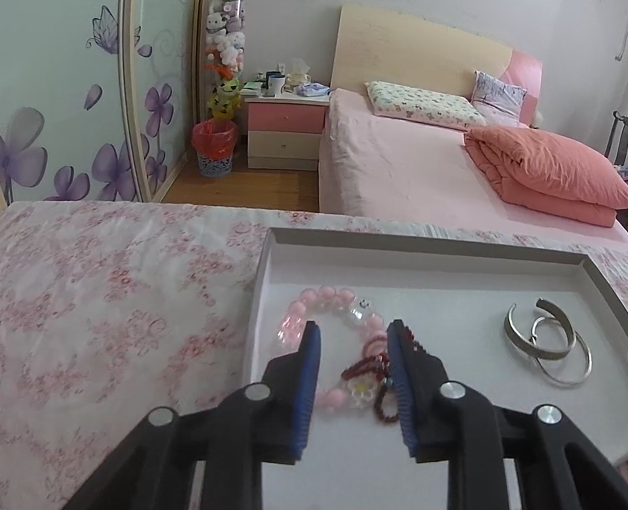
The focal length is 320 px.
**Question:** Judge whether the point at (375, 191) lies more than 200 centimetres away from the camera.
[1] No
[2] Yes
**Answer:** 1

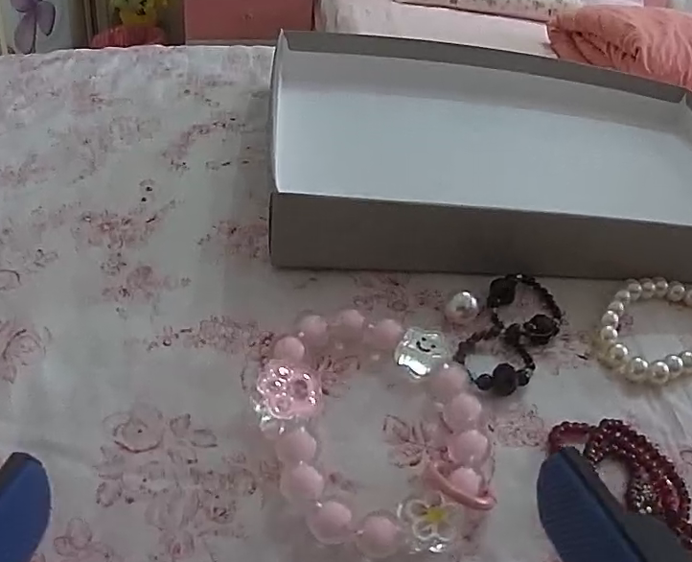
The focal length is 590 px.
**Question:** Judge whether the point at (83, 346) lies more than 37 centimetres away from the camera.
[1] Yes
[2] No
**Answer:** 2

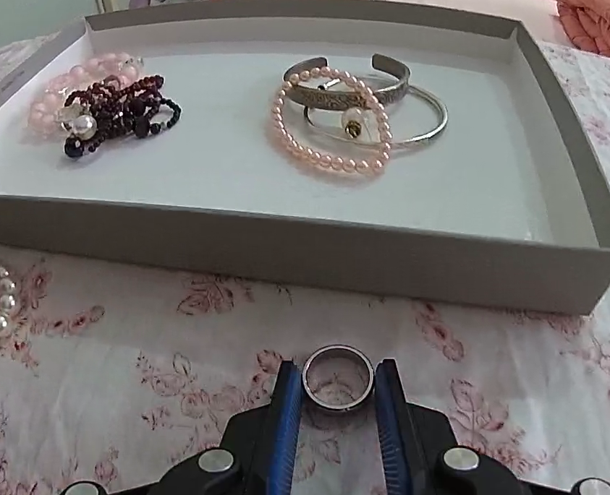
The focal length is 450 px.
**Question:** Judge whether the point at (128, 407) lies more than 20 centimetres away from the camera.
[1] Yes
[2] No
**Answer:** 2

